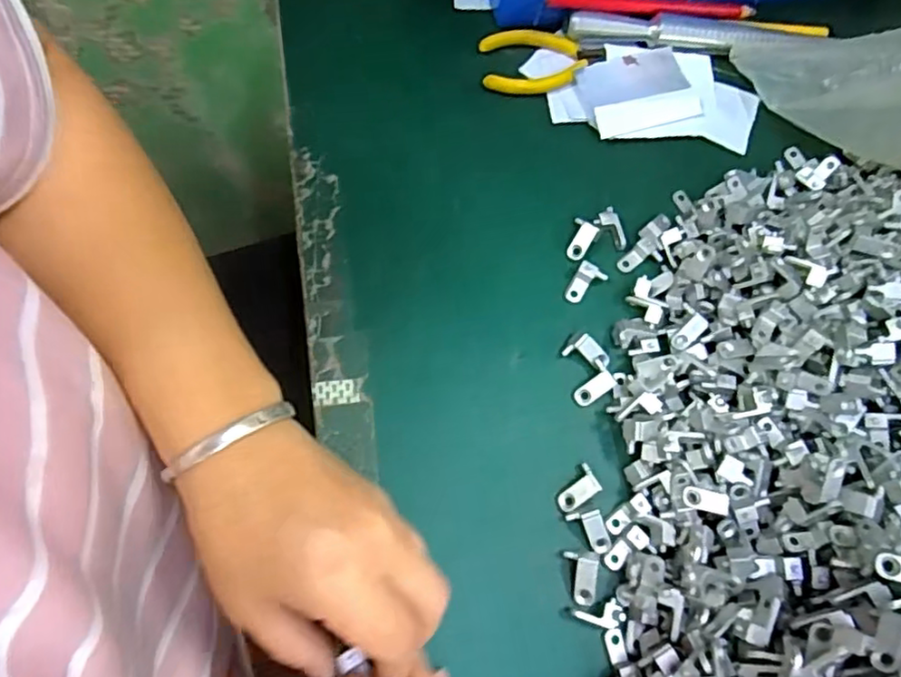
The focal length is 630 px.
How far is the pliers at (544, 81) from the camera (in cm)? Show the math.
Edges: (478, 51), (581, 52)
Physical size across the view: about 6.6 cm
Size in pixels = sqrt((581 - 478)^2 + (52 - 51)^2) = 103 px
Distance = focal length * physical size / size in pixels = 630 * 6.6 / 103 = 40.4 cm
